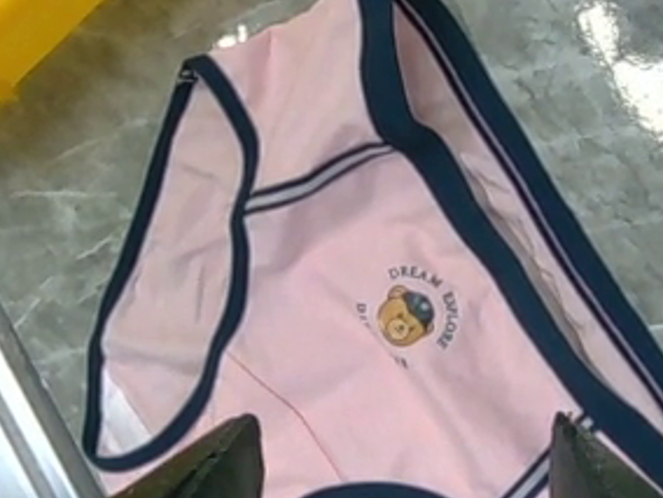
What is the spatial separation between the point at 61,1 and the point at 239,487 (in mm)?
293

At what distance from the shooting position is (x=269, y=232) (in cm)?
36.8

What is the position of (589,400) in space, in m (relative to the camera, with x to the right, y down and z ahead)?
(0.094, 0.055, 0.323)

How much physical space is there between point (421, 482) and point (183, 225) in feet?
0.47

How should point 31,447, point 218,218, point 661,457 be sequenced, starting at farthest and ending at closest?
point 31,447 > point 218,218 > point 661,457

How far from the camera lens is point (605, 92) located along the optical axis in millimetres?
335

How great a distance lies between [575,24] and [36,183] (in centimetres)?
23.6

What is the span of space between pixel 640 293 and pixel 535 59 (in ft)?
0.31

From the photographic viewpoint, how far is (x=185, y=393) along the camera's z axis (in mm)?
380

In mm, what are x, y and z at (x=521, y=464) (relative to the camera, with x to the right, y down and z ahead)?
(71, 80, 333)

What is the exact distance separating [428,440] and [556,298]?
7.3cm

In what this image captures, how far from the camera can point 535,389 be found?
1.093 feet

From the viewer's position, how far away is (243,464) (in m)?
0.13

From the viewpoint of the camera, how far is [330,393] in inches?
14.19

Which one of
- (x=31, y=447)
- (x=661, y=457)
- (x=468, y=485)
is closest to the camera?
(x=661, y=457)

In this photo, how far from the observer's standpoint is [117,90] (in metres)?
0.40

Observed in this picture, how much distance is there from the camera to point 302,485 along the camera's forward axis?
1.192ft

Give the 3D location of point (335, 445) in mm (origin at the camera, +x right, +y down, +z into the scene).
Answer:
(2, 77, 359)

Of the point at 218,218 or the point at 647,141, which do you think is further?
the point at 218,218

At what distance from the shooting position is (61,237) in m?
0.41

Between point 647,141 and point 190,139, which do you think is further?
point 190,139

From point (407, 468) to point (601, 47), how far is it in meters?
0.17

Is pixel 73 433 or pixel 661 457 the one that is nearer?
pixel 661 457
